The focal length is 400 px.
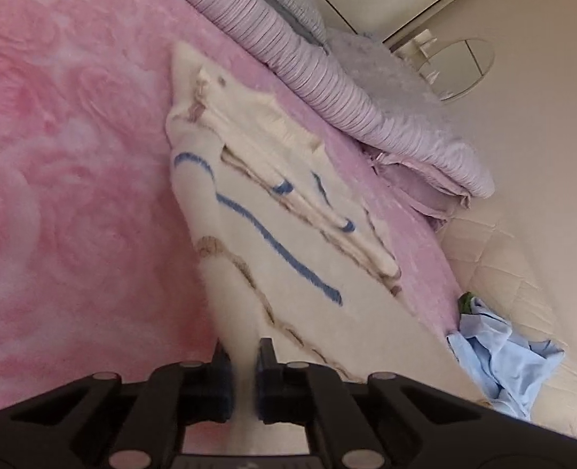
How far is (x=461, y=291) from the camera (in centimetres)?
121.7

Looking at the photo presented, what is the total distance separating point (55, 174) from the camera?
0.701 ft

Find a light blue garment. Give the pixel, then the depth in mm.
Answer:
(500,364), 866 mm

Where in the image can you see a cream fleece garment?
(254, 241)

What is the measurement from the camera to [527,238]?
53.35 inches

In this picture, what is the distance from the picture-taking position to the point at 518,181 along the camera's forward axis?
1.471m

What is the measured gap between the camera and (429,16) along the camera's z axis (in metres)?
2.178

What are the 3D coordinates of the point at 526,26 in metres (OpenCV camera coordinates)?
(1.364, -1.163, 1.716)

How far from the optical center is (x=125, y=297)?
207 millimetres

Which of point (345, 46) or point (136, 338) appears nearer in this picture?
point (136, 338)

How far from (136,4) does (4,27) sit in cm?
31.5

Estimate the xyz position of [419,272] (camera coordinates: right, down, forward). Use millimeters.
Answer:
(313, 87, 912)

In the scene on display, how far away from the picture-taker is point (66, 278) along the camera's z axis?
18.2 centimetres

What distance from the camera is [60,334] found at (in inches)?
6.34

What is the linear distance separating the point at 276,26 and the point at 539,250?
48.09 inches

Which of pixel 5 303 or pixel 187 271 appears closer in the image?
pixel 5 303

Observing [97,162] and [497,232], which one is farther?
[497,232]

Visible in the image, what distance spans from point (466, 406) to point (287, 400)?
0.047 meters

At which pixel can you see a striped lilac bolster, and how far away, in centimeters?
(282, 27), 79.6 centimeters

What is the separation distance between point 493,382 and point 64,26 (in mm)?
1039
